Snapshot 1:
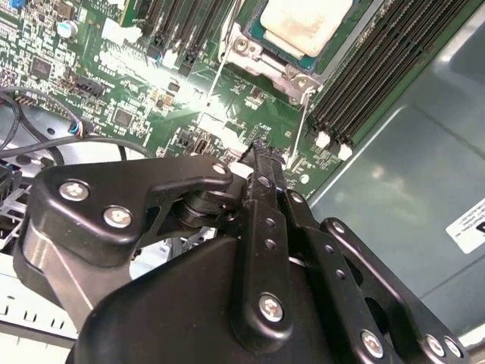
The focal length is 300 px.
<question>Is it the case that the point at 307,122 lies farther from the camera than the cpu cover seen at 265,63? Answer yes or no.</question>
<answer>Yes</answer>
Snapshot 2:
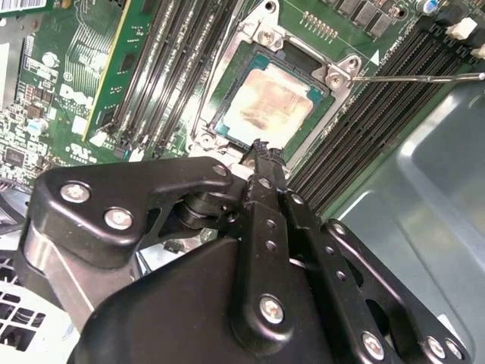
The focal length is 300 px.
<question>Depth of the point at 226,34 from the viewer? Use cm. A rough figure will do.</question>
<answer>16</answer>
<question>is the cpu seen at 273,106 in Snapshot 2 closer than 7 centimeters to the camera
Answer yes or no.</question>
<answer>No</answer>
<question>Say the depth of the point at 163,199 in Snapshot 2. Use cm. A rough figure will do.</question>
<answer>9</answer>
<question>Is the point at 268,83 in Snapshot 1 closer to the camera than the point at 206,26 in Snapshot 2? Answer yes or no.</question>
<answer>No</answer>
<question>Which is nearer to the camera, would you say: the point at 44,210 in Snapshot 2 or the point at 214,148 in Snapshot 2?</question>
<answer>point at 44,210 in Snapshot 2</answer>
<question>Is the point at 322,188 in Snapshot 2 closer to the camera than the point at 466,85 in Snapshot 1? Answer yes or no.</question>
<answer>No</answer>
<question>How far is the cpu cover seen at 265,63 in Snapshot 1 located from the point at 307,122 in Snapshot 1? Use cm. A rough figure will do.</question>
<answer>5</answer>
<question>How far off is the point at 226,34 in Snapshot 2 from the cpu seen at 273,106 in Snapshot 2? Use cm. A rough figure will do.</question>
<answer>5</answer>
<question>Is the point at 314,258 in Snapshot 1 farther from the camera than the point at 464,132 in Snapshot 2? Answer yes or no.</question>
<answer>No</answer>
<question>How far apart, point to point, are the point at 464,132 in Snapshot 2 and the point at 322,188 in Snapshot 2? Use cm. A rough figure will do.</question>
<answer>9</answer>
